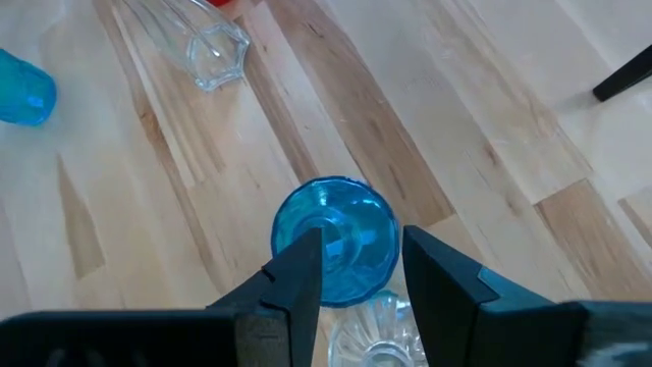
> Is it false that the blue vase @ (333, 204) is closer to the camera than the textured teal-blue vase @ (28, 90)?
no
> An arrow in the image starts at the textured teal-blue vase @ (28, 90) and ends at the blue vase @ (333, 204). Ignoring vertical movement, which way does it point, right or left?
right
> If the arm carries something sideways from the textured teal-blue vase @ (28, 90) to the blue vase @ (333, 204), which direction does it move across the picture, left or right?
right
